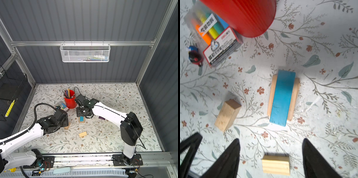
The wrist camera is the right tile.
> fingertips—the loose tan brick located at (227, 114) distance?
approximately 15.7 cm
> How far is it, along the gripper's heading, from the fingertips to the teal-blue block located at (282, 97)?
approximately 8.4 cm
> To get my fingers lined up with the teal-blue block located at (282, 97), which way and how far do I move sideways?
right 2.0 cm
